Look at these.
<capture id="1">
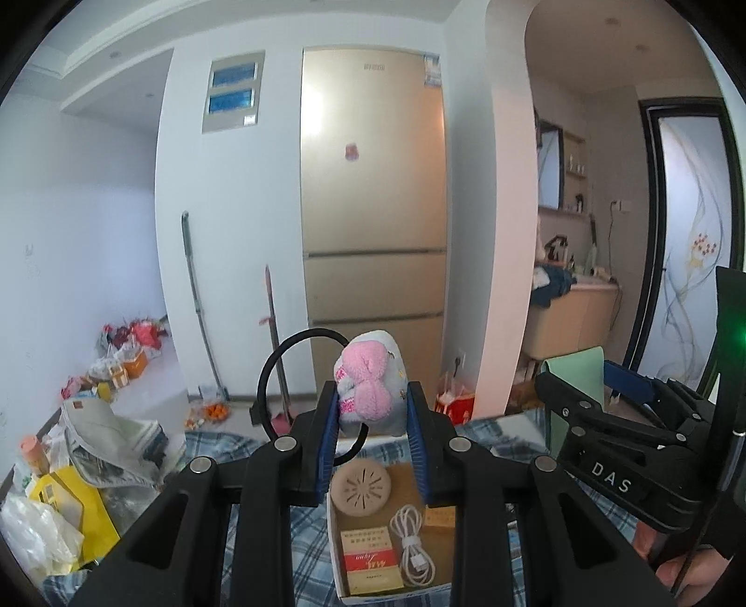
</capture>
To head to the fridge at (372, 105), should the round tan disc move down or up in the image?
Up
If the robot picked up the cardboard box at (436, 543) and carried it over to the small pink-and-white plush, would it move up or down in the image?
Up
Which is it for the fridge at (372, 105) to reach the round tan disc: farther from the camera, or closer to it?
Closer
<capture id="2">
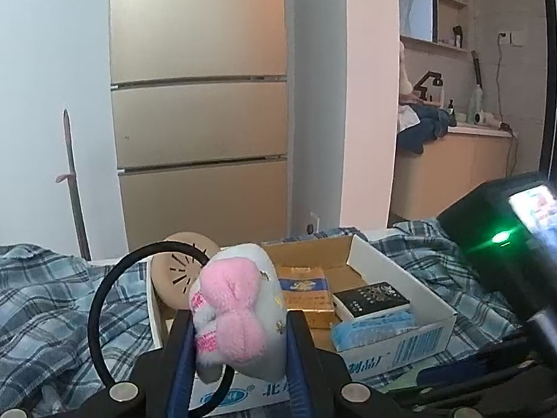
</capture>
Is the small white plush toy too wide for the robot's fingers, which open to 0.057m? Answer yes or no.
No
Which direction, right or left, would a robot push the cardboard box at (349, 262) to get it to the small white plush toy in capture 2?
Left
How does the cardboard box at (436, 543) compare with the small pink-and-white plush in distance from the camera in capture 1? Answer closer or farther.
Farther
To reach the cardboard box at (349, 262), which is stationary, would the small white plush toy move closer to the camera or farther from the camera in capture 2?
Farther
